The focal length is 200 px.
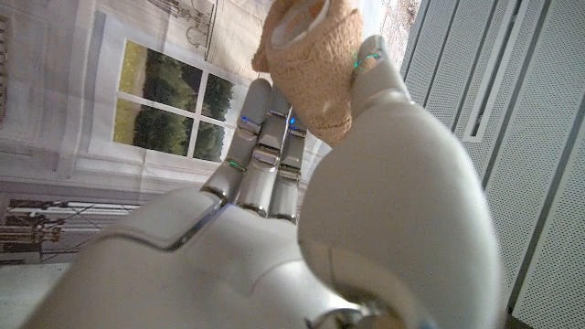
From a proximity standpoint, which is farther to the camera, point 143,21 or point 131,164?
point 131,164

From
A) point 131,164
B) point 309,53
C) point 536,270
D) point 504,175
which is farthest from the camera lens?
point 504,175

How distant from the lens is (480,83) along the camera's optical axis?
1.04m

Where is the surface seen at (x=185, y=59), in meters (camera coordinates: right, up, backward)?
(-0.212, 0.197, -0.386)

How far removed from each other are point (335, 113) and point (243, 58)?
382 millimetres

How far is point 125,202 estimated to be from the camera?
0.38 meters

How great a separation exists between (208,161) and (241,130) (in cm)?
36.8

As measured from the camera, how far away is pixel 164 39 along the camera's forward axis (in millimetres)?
362

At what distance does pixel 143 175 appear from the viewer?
15.54 inches

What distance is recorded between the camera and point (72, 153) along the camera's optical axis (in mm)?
335

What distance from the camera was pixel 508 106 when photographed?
0.94 m

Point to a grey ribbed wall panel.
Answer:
(539,137)

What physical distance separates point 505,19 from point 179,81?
150.5 centimetres

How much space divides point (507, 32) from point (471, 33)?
0.17 meters

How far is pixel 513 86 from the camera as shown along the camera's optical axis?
939 millimetres

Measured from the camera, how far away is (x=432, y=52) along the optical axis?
1.28m

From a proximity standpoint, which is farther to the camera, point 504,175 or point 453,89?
point 453,89

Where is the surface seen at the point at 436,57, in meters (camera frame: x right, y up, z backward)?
(0.861, 0.654, -1.253)
